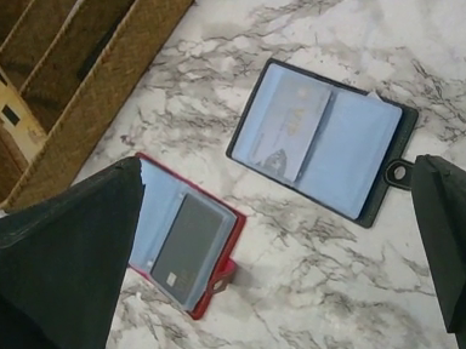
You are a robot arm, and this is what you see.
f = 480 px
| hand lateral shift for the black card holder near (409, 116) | 0.096 m right |
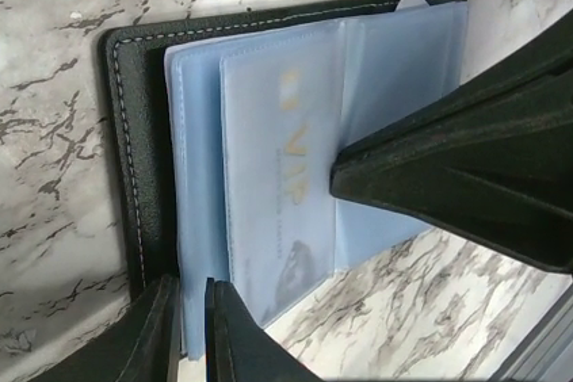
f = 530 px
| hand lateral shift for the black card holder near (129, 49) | 0.015 m left |
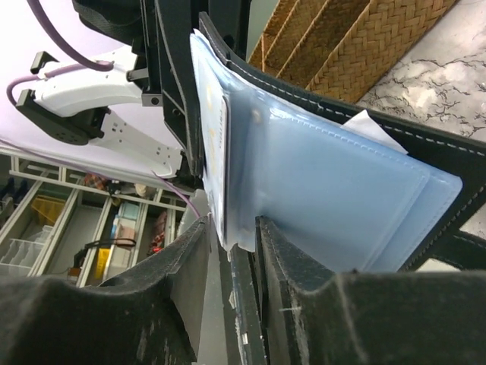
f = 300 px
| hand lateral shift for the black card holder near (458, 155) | 0.073 m right |
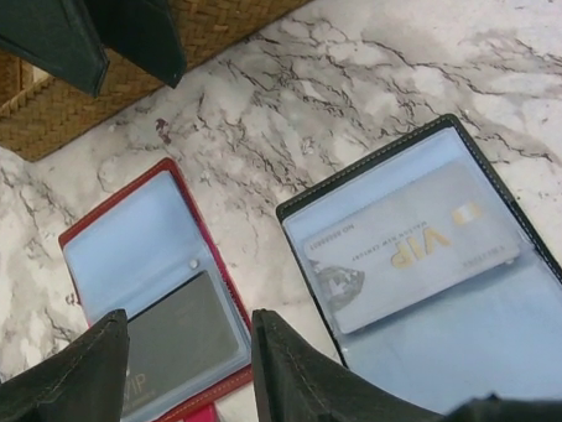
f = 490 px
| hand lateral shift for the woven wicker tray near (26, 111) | 0.125 m left |
